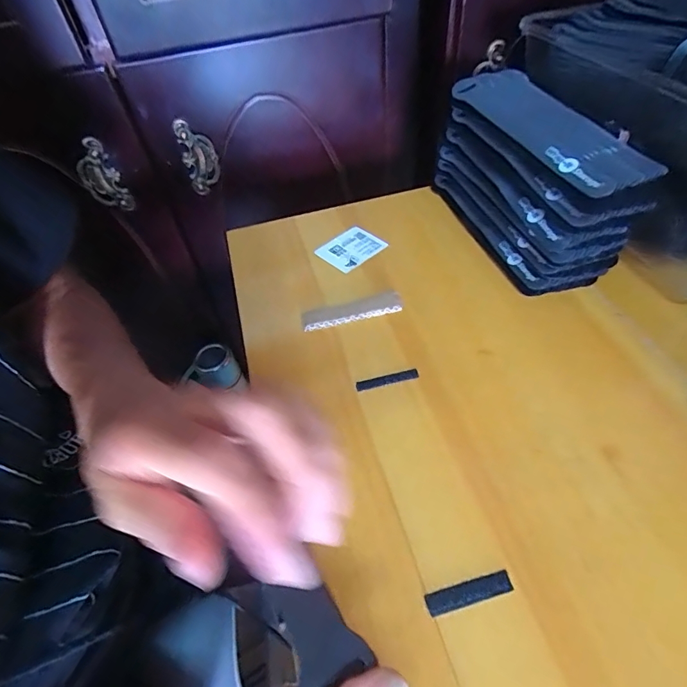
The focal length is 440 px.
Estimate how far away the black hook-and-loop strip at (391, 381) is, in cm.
32.7
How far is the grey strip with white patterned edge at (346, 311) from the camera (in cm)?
37.2
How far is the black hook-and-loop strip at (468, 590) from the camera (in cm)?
23.1
